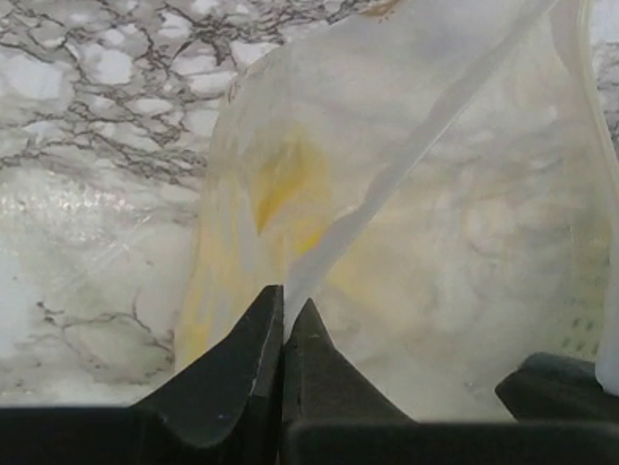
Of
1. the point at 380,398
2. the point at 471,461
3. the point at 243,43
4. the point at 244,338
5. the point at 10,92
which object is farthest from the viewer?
the point at 243,43

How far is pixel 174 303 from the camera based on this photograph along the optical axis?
373mm

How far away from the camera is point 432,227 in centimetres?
41.3

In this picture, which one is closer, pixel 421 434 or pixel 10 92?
pixel 421 434

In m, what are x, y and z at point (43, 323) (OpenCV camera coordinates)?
(-0.154, 0.053, 0.355)

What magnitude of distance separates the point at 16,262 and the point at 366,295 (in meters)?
0.211

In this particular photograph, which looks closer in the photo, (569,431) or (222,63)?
(569,431)

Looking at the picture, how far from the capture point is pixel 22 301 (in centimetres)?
35.3

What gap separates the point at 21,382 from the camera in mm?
352

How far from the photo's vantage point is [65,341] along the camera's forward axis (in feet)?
1.175

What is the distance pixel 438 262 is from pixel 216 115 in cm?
17.4

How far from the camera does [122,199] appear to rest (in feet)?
1.202

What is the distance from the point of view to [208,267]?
367 mm

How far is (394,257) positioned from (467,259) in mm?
55

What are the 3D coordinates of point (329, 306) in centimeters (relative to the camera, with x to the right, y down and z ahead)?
(1.3, 4.7, 39.2)

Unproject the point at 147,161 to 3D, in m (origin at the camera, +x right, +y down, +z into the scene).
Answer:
(-0.097, -0.042, 0.370)

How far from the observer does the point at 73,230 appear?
0.360 meters

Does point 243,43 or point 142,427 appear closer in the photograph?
point 142,427

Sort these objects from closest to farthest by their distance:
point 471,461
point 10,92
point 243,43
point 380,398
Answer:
point 471,461 → point 380,398 → point 10,92 → point 243,43

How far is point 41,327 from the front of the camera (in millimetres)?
355

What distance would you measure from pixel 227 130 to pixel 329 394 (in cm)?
30.7

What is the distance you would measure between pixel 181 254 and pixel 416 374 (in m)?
0.171

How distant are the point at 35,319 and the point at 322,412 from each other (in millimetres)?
320
